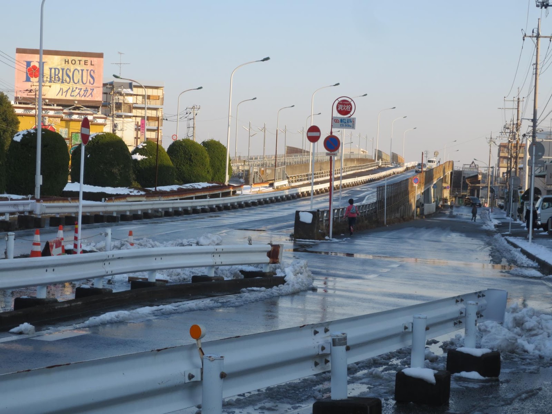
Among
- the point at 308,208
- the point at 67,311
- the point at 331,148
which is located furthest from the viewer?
the point at 308,208

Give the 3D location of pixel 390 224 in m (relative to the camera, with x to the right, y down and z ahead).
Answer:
(6.65, 1.00, 42.03)

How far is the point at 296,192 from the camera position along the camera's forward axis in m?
62.3

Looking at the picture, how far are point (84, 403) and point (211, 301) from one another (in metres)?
7.29

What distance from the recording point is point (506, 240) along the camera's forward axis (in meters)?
31.7

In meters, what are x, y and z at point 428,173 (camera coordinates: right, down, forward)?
(15.08, -3.36, 71.38)

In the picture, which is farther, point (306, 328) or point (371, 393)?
point (371, 393)

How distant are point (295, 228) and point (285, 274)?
12.0 meters

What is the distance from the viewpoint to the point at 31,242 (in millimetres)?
19672

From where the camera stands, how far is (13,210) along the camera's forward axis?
2425 centimetres

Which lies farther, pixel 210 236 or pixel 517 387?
pixel 210 236

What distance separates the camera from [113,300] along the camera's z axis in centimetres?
994

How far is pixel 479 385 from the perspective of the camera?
21.5 ft

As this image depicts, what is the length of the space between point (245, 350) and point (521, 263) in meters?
18.0

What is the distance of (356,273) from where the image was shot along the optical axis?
632 inches

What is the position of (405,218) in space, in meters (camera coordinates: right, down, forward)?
(8.87, 0.79, 49.38)

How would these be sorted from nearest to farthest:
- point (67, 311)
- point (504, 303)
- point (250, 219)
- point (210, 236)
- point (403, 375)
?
point (403, 375) → point (504, 303) → point (67, 311) → point (210, 236) → point (250, 219)

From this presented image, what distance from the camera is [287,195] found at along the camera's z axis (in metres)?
60.0

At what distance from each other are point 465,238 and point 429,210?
46.1 m

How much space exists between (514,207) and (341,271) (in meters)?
45.4

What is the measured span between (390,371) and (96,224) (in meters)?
21.5

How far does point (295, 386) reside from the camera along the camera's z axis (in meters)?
6.33

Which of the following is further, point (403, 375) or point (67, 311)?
point (67, 311)
